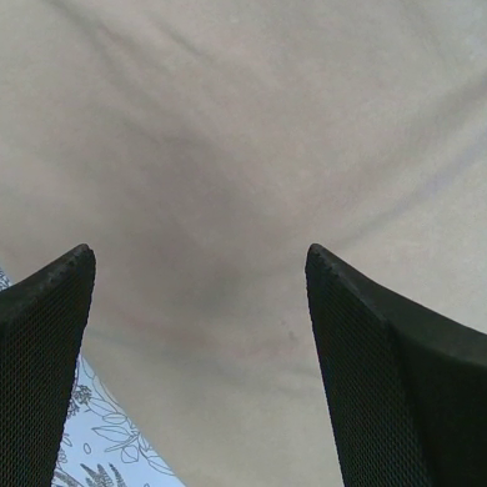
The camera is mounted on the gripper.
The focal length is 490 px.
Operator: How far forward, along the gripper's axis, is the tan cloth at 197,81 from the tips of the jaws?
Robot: around 87mm
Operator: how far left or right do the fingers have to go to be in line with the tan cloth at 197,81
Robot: 1mm to the left
